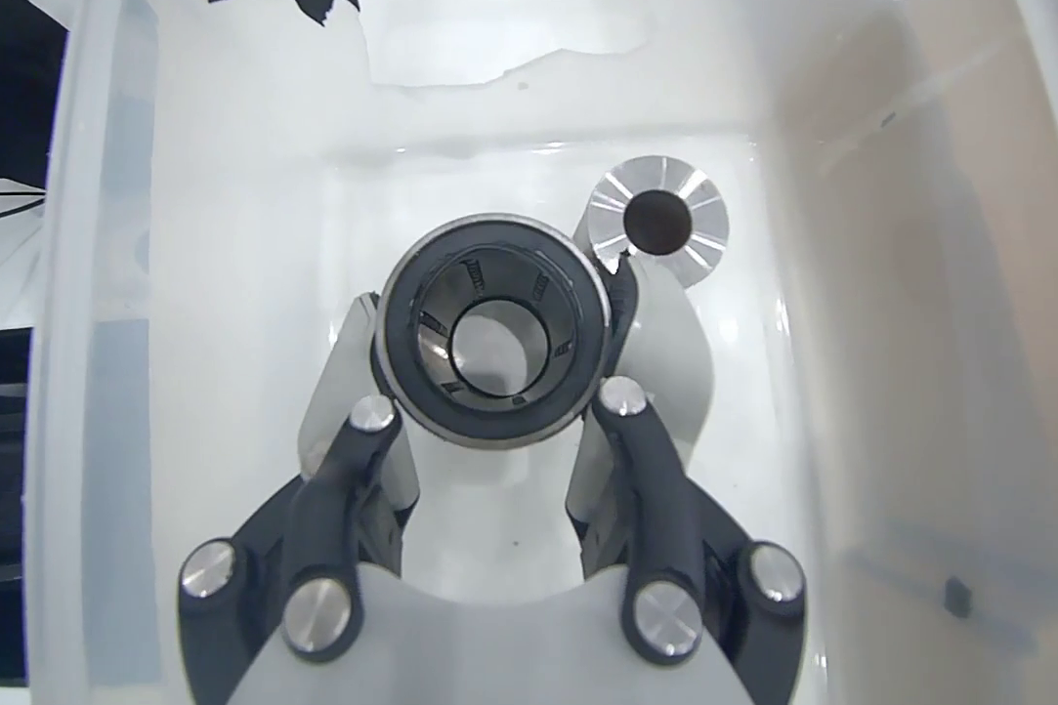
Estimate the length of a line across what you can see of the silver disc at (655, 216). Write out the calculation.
Physical size ≈ 3.8 cm
Edge pixels: (587, 203), (728, 231)
Apparent size = √((728 - 587)² + (231 - 203)²) = 144 px
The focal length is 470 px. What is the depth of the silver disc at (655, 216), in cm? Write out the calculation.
Depth = focal length · physical size / apparent size = 470 · 3.8 / 144 = 12.4 cm
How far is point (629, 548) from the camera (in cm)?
6.7
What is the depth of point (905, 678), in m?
0.12
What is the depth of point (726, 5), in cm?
11.9
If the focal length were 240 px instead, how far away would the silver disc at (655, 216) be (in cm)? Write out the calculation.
Depth = focal length · physical size / apparent size = 240 · 3.8 / 144 = 6.3 cm
